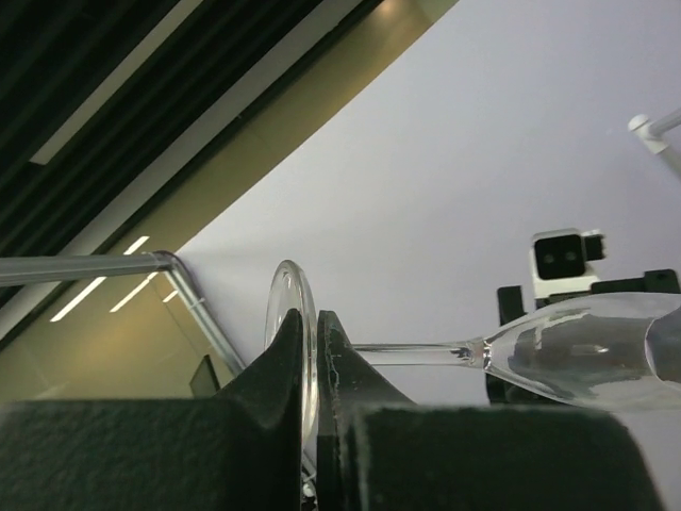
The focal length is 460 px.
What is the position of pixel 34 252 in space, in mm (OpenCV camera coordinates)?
(-1793, -16, 2584)

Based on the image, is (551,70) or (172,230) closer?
(551,70)

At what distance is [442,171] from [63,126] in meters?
1.837

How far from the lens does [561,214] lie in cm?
81.0

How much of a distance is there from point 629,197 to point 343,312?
0.533m

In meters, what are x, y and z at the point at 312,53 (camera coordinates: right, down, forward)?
(-0.153, -1.070, 2.442)

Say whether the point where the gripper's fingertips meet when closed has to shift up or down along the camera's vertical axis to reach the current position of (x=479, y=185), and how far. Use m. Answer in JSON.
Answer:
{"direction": "up", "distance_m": 0.145}

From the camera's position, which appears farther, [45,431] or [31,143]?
[31,143]

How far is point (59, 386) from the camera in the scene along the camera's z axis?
9.497ft

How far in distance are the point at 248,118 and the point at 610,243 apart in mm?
2135

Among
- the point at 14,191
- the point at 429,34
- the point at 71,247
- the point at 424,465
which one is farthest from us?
the point at 71,247

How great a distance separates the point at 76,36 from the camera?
1.671 m

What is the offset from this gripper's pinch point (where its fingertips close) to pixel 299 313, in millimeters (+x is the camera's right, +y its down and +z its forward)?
(-3, -3, -16)

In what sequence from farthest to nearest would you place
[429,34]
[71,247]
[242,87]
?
[71,247] → [242,87] → [429,34]

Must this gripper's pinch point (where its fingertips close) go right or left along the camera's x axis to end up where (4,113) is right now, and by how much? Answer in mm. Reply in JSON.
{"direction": "left", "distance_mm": 1311}

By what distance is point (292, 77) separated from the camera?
2477 mm

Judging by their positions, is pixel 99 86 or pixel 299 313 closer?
pixel 299 313

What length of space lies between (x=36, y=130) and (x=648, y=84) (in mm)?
2128

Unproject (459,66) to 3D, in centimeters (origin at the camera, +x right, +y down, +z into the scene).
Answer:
(21.5, -34.3, 85.0)

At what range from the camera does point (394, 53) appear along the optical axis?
7.680ft

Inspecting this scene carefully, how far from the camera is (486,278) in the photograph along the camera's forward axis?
2.763ft

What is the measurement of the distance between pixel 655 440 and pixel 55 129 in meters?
2.296

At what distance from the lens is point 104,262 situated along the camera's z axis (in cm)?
78.8

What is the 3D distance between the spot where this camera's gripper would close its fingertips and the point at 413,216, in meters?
0.746

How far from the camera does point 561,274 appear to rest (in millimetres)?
442

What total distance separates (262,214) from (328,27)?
1.794 meters

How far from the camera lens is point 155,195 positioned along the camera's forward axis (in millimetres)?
2665
